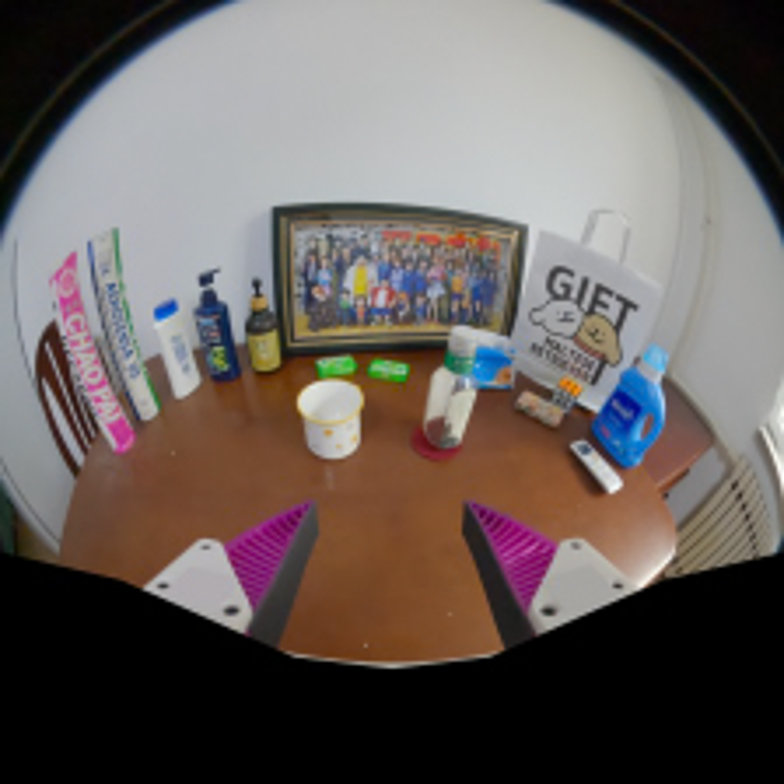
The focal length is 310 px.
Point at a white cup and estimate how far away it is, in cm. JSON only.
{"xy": [334, 421], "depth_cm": 40.5}
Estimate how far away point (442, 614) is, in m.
0.284
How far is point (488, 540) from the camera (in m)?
0.102
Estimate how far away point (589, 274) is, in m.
0.495
